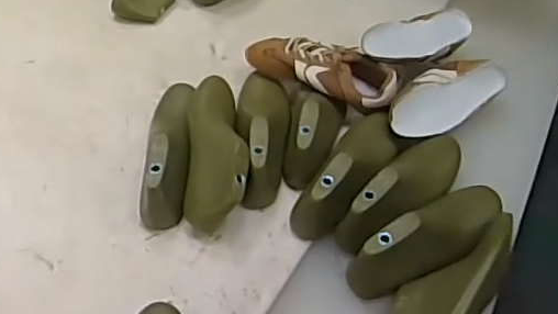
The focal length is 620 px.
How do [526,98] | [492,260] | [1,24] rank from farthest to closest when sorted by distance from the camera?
[1,24] > [526,98] > [492,260]

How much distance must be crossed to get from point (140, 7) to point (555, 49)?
743 mm

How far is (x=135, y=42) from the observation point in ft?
3.39

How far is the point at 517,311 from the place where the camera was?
0.74 meters

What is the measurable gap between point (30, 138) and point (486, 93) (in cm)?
68.9

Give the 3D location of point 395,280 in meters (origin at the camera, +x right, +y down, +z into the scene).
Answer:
(0.135, 0.142, 0.719)

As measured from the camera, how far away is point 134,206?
2.676 ft

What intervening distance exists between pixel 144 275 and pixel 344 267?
9.49 inches

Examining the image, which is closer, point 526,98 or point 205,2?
point 526,98

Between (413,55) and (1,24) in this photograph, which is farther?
(1,24)

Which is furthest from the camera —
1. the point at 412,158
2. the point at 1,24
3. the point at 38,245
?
the point at 1,24

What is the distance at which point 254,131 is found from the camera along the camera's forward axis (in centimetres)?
80.4

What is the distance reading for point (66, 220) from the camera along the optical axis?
0.80 m

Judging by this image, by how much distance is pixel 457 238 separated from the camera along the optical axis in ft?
2.46

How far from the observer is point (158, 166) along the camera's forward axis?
757 mm

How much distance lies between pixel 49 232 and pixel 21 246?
0.118 ft

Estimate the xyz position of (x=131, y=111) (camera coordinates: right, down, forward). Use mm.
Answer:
(-222, -69, 929)

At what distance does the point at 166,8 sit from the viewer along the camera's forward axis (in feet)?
3.61

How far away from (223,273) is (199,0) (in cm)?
56.3

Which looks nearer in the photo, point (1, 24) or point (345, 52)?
point (345, 52)

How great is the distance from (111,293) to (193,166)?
17.9 cm

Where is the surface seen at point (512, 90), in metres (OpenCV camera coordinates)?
(0.368, -0.105, 0.962)

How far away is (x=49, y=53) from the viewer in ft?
3.27
